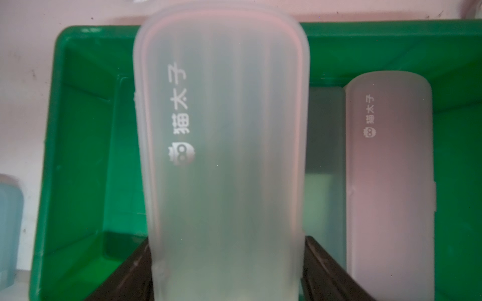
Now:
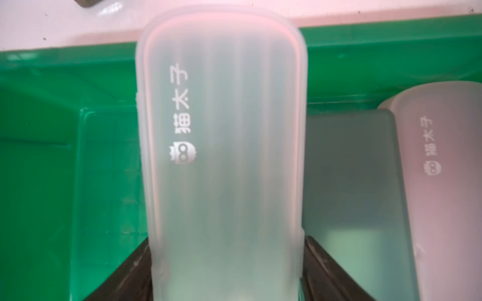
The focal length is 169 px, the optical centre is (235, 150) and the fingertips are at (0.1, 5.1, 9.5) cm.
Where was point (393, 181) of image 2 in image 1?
[339, 140]
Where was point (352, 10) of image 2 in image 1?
[332, 10]
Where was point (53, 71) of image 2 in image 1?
[110, 42]
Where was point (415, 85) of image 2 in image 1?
[366, 72]
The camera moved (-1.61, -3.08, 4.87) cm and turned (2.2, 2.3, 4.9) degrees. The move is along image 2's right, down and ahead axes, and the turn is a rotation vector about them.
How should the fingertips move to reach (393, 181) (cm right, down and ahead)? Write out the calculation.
Match in image 1: (339, 140)
Lens distortion: small
With the camera's turn undone = (339, 140) rotated by (-2.2, -2.3, -4.9) degrees = (329, 138)
Parallax in x = 329 - 393 = -64 px
Pixels from centre = 329 - 235 = 94 px
Depth = (focal length * move right - pixels from centre * move ahead) / parallax = (169 * (-1.61) - 94 * 4.87) / (-64) = (-272.09 - 457.78) / (-64) = -729.87 / (-64) = 11.4 cm
Right of the camera = (x - centre x) * depth / focal length = (393 - 235) * 11.4 / 169 = 10.7 cm
Down from the camera = (y - centre y) * depth / focal length = (181 - 150) * 11.4 / 169 = 2.1 cm
From the fingertips = (right, down, depth) - fingertips = (10.7, 2.1, 11.4) - (0.1, 5.1, 9.5) = (10.6, -3.0, 1.9) cm
Between the fingers? no
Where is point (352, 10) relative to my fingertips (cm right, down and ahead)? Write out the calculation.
Match in image 1: (332, 10)
Lens distortion: small
With the camera's turn undone = (332, 10) rotated by (-2.2, -2.3, -4.9) degrees = (309, 16)
Parallax in x = 309 - 352 = -43 px
Pixels from centre = 309 - 235 = 74 px
Depth = (focal length * move right - pixels from centre * move ahead) / parallax = (169 * (-1.61) - 74 * 4.87) / (-43) = (-272.09 - 360.38) / (-43) = -632.47 / (-43) = 14.7 cm
Right of the camera ~ 10.2 cm
Down from the camera ~ -11.4 cm
From the fingertips = (right, down, depth) - fingertips = (10.2, -11.4, 14.7) - (0.1, 5.1, 9.5) = (10.1, -16.5, 5.2) cm
Between the fingers? no
